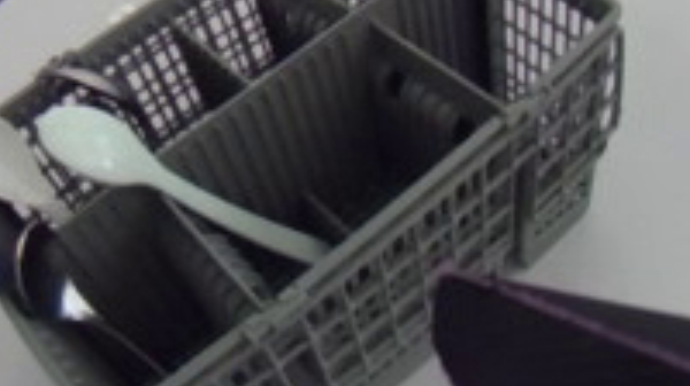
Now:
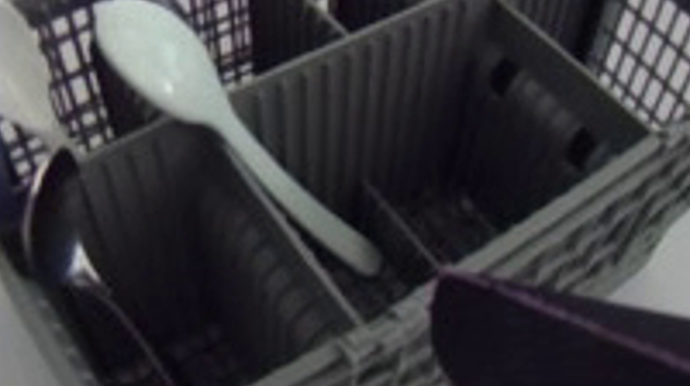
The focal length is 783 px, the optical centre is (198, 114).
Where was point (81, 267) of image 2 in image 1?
[75, 304]
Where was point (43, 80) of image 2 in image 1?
[35, 168]
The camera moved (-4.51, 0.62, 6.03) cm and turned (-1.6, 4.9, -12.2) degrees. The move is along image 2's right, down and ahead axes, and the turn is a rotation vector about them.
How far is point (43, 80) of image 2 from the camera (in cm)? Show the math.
Same point in image 1: (35, 168)
Lens distortion: small
Corrected for the turn = (35, 168) rotated by (1.6, -4.9, 12.2) degrees = (-41, 104)
Disparity in x = -41 - 43 = -84 px
Pixels from centre = -41 - 198 = -239 px
Depth = (focal length * move right - pixels from centre * move ahead) / disparity = (783 * (-4.51) - (-239) * 6.03) / (-84) = (-3531.33 - (-1441.17)) / (-84) = -2090.16 / (-84) = 24.9 cm
